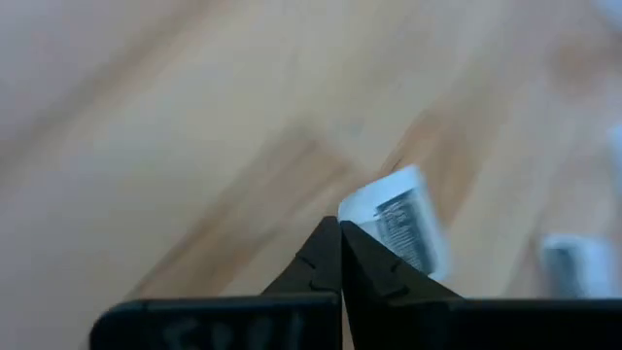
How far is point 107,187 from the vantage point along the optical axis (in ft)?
0.333

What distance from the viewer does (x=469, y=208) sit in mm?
150

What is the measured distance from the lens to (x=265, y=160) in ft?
0.396

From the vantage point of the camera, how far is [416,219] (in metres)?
0.137

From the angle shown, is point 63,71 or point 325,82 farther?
point 325,82

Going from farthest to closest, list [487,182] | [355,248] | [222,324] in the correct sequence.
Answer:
[487,182]
[355,248]
[222,324]

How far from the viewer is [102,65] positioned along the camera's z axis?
0.349 feet

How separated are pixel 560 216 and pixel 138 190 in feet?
0.673

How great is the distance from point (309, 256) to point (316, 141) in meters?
0.062

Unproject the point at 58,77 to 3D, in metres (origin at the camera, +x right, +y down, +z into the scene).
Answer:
(-0.083, -0.033, 0.101)

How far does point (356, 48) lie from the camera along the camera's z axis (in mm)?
142

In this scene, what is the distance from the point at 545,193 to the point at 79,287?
0.698 feet

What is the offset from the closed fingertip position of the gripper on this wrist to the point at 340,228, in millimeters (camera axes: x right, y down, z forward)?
(-2, -3, -12)

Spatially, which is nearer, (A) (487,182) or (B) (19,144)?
(B) (19,144)

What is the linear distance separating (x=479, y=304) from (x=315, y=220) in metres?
0.090

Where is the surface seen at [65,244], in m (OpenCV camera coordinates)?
(-0.076, 0.021, 0.096)

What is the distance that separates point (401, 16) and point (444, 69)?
3.4 centimetres

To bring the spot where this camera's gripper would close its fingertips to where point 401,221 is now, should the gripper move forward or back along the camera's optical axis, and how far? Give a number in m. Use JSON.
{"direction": "forward", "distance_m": 0.025}

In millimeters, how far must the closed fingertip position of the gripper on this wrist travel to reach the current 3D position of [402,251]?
37

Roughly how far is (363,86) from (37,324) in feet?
0.465

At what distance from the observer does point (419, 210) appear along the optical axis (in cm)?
13.8

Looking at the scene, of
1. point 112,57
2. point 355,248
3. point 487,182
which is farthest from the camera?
point 487,182

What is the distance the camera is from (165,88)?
112mm

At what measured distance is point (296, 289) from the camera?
6.2cm

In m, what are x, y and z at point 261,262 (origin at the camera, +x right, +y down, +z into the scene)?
(-0.019, 0.031, 0.115)

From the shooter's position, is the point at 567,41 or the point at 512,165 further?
the point at 567,41

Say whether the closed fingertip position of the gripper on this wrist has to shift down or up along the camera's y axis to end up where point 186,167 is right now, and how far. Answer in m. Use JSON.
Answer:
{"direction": "up", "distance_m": 0.023}
